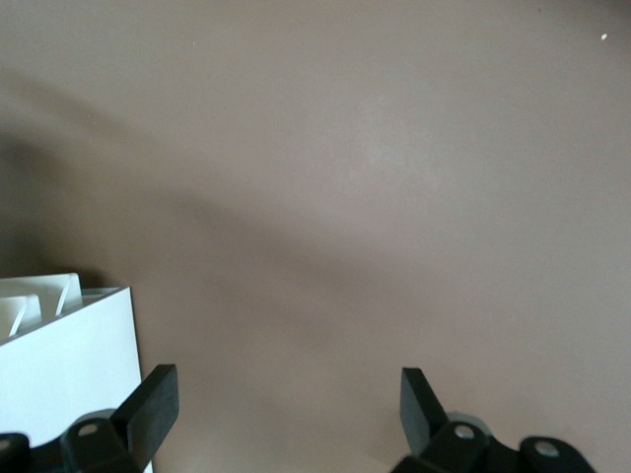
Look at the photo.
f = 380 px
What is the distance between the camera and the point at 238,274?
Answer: 0.509 m
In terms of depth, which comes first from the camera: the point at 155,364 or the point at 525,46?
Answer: The point at 525,46
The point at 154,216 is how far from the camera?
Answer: 0.503 m
